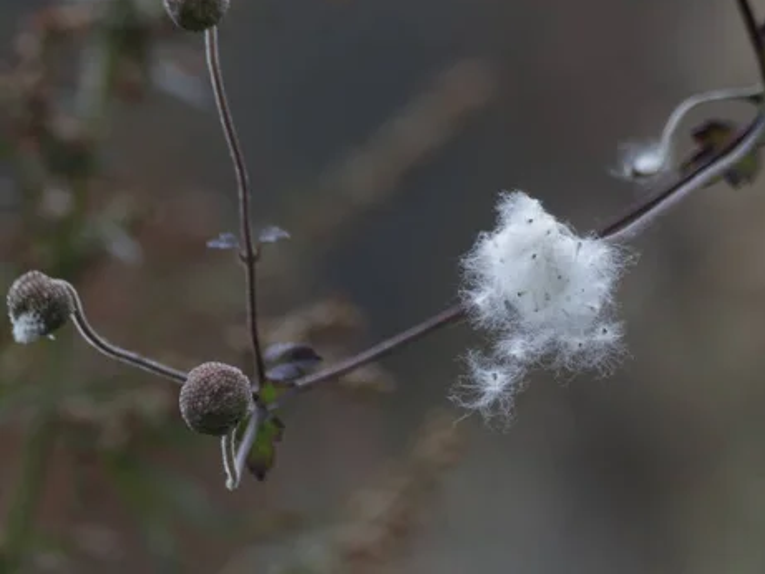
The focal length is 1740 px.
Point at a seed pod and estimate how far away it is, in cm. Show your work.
Position in the image: (214, 398)
Endpoints: (193, 430), (236, 369)
Size in the image = sqrt((236 - 193)^2 + (430 - 369)^2) = 75 px
True size ≈ 1.0 cm
Depth = focal length * true size / size in the image = 1740 * 1.0 / 75 = 23.2 cm
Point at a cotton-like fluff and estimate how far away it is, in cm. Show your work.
Position in the image: (540, 297)
Endpoints: (505, 412), (541, 204)
Size in the image = sqrt((541 - 505)^2 + (412 - 204)^2) = 211 px
True size ≈ 3.0 cm
Depth = focal length * true size / size in the image = 1740 * 3.0 / 211 = 24.7 cm
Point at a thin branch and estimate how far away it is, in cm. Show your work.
Position in the image: (609, 231)
Endpoints: (276, 405), (764, 131)
Size in the image = sqrt((764 - 276)^2 + (405 - 131)^2) = 560 px
True size ≈ 8.2 cm
Depth = focal length * true size / size in the image = 1740 * 8.2 / 560 = 25.5 cm
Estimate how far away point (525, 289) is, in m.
0.249
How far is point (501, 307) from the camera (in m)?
0.246
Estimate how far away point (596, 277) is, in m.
0.251
